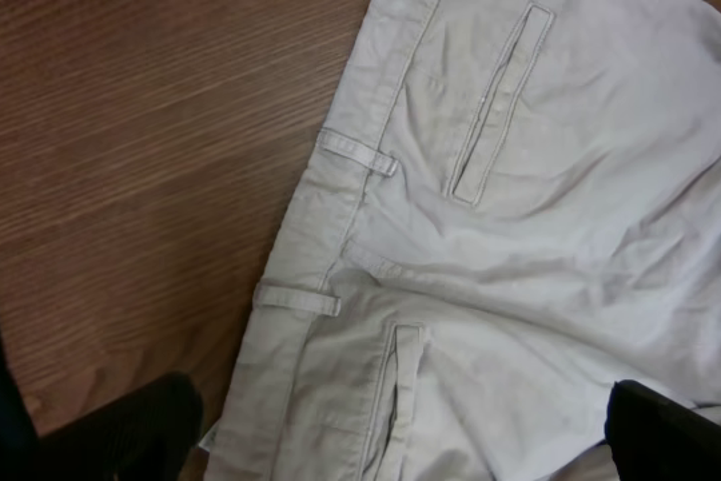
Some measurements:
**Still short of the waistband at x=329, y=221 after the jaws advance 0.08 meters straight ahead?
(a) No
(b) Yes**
(b) Yes

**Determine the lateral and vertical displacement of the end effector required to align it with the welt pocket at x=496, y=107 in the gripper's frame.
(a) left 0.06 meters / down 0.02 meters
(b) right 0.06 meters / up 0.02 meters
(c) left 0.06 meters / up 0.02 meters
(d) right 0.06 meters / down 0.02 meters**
(b) right 0.06 meters / up 0.02 meters

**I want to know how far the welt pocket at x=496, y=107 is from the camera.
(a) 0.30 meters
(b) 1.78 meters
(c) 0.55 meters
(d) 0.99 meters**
(a) 0.30 meters

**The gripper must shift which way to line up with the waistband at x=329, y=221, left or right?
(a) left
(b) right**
(a) left

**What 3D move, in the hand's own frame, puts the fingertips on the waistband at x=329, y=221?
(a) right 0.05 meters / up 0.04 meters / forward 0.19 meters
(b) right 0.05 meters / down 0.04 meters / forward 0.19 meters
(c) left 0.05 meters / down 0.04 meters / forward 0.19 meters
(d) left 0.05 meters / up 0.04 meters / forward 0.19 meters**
(c) left 0.05 meters / down 0.04 meters / forward 0.19 meters

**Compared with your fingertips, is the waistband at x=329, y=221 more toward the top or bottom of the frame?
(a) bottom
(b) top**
(b) top

